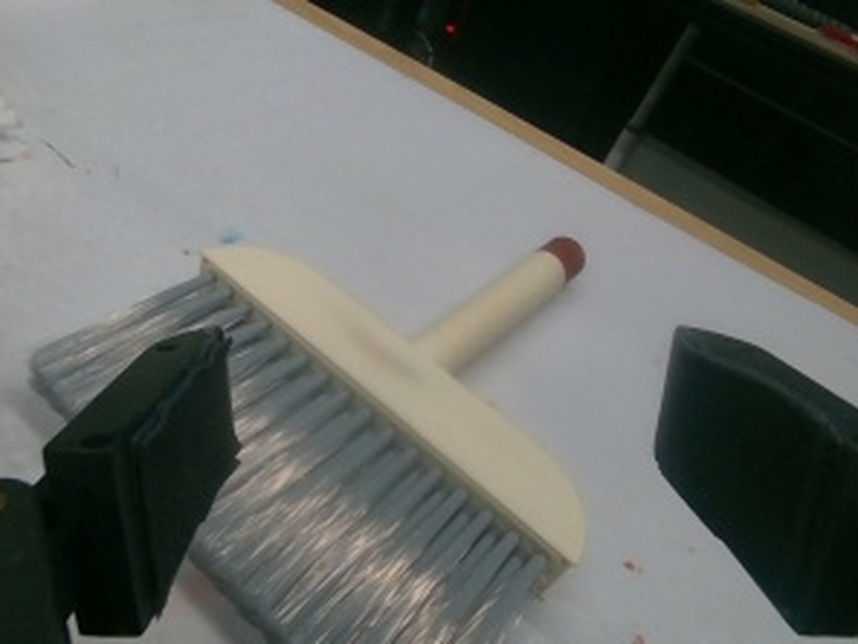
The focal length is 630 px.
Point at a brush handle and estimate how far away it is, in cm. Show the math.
Pixel: (514, 297)
Edge pixels: (489, 284), (517, 321)
Size in pixels = √((517 - 489)² + (321 - 284)²) = 46 px
Actual size ≈ 2.1 cm
Depth = focal length · actual size / size in pixels = 630 · 2.1 / 46 = 28.8 cm
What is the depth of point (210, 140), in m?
0.323
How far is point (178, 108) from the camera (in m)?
0.336
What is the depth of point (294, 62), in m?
0.432
